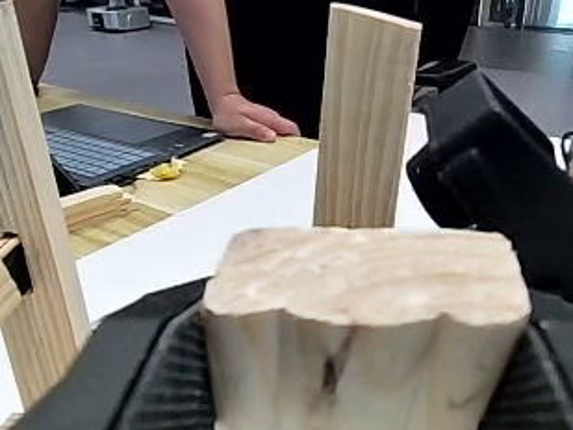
What is the depth value of the surface at (89, 371)?

6.6 centimetres

Is the surface at (329, 373) less than 3.9 centimetres away from where the picture was taken? True or false?

false

Let me check the distance from the surface at (147, 353) to the surface at (254, 256).

2.4 centimetres

What is the depth value of the surface at (230, 382)?

8.2 centimetres

